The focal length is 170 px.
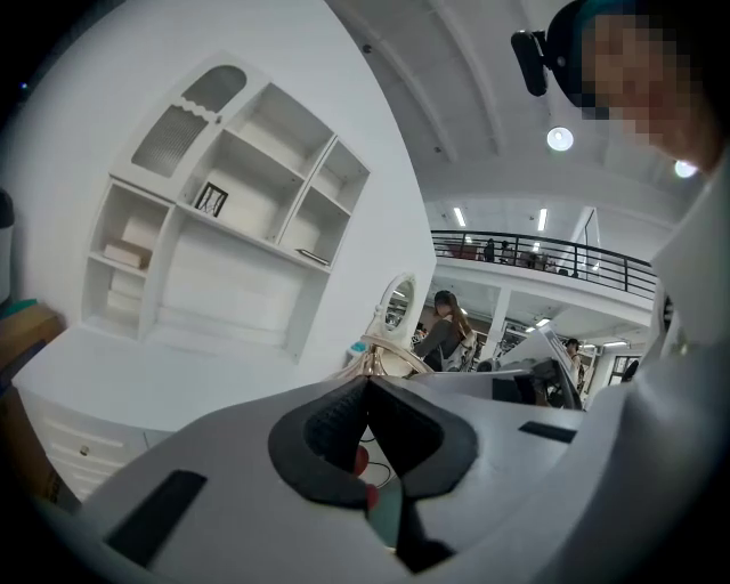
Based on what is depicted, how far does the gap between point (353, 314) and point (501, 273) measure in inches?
146.38

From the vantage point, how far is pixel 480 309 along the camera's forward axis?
196.68 inches

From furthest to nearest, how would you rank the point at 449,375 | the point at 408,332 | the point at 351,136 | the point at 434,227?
the point at 434,227 > the point at 408,332 > the point at 351,136 > the point at 449,375

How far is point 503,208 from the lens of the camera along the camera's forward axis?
13.606 feet

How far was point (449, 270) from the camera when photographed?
4.183 m

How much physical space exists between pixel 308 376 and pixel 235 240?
39.18 inches

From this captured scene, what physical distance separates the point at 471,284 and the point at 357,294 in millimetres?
3831

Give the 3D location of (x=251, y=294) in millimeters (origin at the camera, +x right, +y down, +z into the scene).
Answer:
(-592, 20, 789)

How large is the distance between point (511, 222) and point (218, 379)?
22.299 feet

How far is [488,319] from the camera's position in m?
5.000

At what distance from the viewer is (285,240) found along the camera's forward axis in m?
0.868

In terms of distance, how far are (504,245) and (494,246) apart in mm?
293

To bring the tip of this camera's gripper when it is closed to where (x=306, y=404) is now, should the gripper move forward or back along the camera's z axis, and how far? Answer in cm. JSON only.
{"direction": "back", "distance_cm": 4.0}

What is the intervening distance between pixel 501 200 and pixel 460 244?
212.4cm

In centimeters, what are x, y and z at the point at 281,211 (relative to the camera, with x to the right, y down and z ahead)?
(-40.5, -37.7, 72.5)

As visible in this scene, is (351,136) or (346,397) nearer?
(346,397)

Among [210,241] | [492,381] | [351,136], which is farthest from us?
[351,136]

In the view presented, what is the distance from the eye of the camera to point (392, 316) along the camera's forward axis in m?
1.836

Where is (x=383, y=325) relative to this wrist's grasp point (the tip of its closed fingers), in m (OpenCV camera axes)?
(0.152, 0.273, 1.485)

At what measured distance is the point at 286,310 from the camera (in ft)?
3.107

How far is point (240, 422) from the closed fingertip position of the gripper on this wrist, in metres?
0.084

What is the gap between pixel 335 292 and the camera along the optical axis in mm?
1190

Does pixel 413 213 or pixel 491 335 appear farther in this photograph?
pixel 491 335

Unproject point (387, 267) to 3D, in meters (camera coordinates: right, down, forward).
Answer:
(0.188, -0.217, 1.568)

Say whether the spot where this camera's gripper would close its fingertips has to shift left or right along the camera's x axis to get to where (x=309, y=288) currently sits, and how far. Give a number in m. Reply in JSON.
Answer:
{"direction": "left", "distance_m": 0.323}

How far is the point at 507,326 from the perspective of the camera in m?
3.011

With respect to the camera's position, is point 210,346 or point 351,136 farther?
point 351,136
